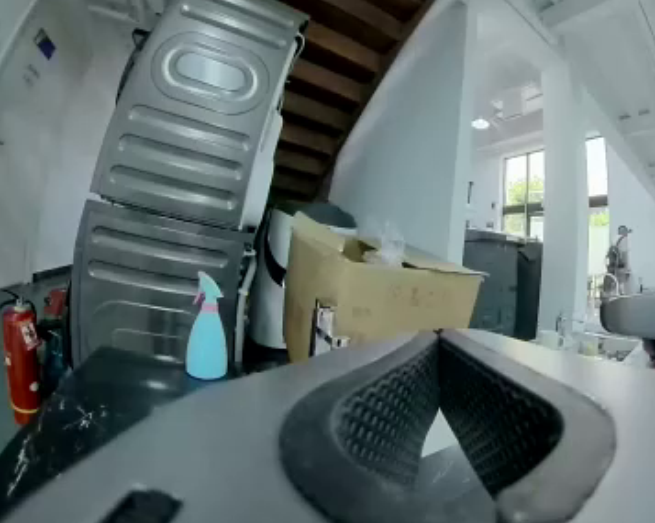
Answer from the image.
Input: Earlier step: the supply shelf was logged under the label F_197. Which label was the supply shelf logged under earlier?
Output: The supply shelf was logged under the label F_197.
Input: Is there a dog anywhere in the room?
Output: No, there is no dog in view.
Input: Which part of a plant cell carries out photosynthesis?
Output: The chloroplast
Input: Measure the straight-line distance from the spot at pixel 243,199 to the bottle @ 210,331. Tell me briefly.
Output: It's about 44.3 cm.
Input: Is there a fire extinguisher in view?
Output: Yes, a red fire extinguisher stands at the left side.
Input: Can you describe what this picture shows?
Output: A gripper's dark, textured fingers are in the foreground of a white-walled room with a spray bottle, an open cardboard box, two stacked grey metal-backed appliances, a fire extinguisher and the underside of a wooden staircase.
